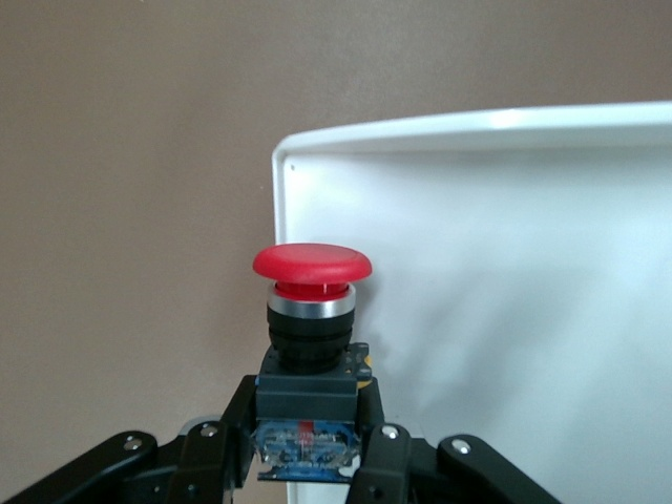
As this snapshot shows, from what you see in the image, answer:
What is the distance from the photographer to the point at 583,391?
16.2cm

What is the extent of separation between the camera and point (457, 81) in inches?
11.44

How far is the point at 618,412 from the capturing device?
160mm

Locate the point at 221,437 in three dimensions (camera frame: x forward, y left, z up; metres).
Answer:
(0.115, 0.033, -0.052)

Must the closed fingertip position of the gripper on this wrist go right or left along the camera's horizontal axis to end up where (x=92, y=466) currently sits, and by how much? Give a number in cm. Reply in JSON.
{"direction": "left", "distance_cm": 5.1}

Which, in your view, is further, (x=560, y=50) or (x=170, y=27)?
(x=170, y=27)

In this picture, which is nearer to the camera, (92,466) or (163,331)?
(92,466)

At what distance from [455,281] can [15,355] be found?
400mm

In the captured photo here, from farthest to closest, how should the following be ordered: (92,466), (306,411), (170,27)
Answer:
(170,27) → (306,411) → (92,466)

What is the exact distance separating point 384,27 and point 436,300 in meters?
0.217

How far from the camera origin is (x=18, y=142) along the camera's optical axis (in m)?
0.337

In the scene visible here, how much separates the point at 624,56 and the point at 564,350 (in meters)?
0.233

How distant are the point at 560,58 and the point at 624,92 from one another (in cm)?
5.0

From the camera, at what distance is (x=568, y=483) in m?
0.170

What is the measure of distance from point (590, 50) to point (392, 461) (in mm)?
304

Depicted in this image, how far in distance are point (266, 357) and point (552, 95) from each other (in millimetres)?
270

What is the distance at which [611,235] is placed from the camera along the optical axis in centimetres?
15.0

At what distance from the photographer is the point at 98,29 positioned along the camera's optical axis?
314 millimetres

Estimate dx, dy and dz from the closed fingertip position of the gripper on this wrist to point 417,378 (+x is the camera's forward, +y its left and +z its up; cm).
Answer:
(1.7, -4.6, 0.4)

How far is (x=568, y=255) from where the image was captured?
0.154 meters

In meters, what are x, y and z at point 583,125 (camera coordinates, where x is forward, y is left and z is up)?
(0.131, -0.080, 0.042)

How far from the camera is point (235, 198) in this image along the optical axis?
32.5 centimetres

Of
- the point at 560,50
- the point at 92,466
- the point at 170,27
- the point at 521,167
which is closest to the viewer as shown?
the point at 92,466

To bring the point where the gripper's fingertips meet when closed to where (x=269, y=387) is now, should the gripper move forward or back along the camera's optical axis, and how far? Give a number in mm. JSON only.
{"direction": "back", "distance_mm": 31}

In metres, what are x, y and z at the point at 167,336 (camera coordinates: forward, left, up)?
(0.351, 0.149, -0.072)

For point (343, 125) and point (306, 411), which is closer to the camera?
point (306, 411)

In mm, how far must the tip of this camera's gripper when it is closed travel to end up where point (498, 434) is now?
82
